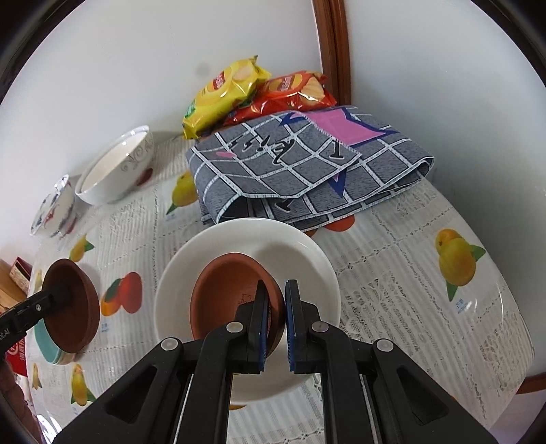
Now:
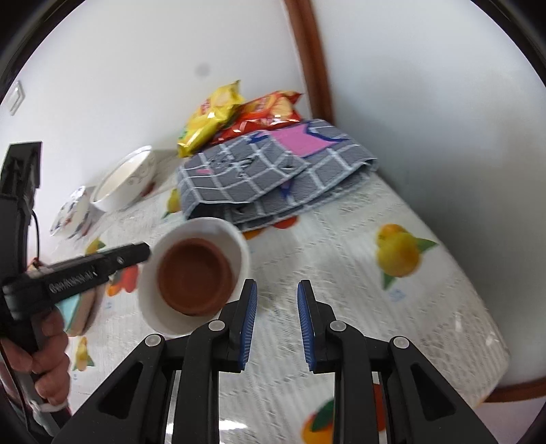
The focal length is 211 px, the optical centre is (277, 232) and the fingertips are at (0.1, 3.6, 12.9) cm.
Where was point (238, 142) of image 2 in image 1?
[265, 123]
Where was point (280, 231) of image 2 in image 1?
[336, 234]
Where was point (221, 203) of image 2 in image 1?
[266, 197]
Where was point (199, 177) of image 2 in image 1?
[223, 161]
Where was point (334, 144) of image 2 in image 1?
[383, 135]
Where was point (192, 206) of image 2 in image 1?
[230, 200]
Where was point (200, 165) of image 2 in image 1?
[219, 146]
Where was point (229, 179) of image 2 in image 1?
[263, 166]
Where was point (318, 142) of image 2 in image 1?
[364, 131]
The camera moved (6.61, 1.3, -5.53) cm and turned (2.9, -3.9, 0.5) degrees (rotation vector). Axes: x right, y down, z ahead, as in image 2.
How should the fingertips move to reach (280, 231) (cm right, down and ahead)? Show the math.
Match in image 1: (336, 234)
Lens distortion: small
Corrected for the turn = (336, 234) rotated by (-2.9, 3.9, -0.5) degrees = (352, 244)
Parallax in x = 352 - 280 = 72 px
Pixels from centre = 352 - 277 = 75 px
Depth = (focal length · move right - pixels from centre · move ahead) / parallax = (211 · 6.61 - 75 · (-5.53)) / 72 = (1394.71 - (-414.75)) / 72 = 1809.46 / 72 = 25.1 cm
Right of the camera = (x - centre x) · depth / focal length = (280 - 277) · 25.1 / 211 = 0.4 cm
Down from the camera = (y - centre y) · depth / focal length = (231 - 232) · 25.1 / 211 = -0.1 cm
From the fingertips = (right, down, depth) - fingertips = (0.4, -0.1, 25.1) - (0.1, 3.6, 12.9) = (0.3, -3.7, 12.2) cm
Between the fingers? no
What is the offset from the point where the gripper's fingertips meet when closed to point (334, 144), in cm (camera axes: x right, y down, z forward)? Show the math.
Match in image 1: (383, 135)
Lens distortion: too large to triangulate
Depth by eye ≈ 26.7 cm
Right of the camera ≈ 7.9 cm
Down from the camera ≈ -12.2 cm
From the fingertips = (right, down, depth) - fingertips = (7.9, -12.2, 26.7) - (0.1, 3.6, 12.9) = (7.8, -15.8, 13.8) cm
Between the fingers? no
